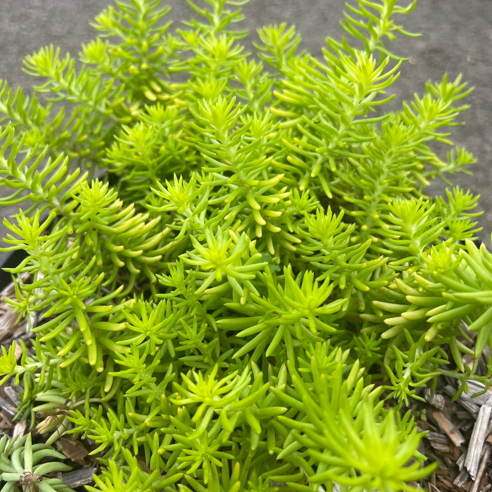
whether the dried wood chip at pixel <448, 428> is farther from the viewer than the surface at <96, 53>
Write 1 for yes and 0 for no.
0
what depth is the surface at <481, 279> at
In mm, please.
Its depth is about 252mm.
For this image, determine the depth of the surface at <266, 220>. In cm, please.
About 29.9cm.
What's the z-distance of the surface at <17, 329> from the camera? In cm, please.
Somewhere near 34.6cm.
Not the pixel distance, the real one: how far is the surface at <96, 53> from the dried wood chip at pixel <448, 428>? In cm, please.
~26.5cm
